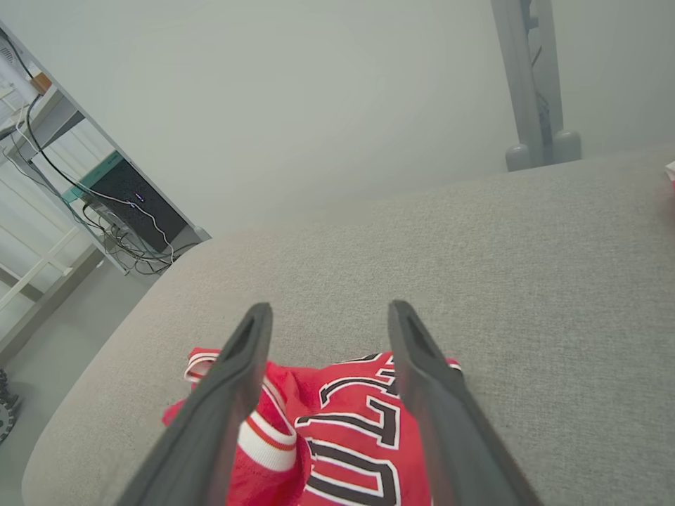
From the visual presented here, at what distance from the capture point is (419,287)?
0.322 m

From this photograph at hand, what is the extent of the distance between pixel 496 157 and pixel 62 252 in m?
2.380

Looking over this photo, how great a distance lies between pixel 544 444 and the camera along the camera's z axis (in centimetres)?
17.8

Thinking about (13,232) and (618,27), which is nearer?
(618,27)

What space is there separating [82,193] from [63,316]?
0.850 m

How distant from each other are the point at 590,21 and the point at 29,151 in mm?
1598

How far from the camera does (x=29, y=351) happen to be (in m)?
1.698

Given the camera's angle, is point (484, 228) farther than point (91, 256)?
No

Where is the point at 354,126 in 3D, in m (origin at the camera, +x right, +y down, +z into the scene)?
(0.033, -0.255, 0.724)

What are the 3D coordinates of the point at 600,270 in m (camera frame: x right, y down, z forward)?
(0.180, 0.012, 0.238)

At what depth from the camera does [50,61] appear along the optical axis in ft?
2.698

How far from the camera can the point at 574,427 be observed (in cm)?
17.6

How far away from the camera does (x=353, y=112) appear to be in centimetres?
70.4

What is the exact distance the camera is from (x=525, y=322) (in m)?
0.238

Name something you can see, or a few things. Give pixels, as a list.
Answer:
- garment (340, 435)

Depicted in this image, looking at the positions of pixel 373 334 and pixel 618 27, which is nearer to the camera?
pixel 373 334

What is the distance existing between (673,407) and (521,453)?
75 millimetres

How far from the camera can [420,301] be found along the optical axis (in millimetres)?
307
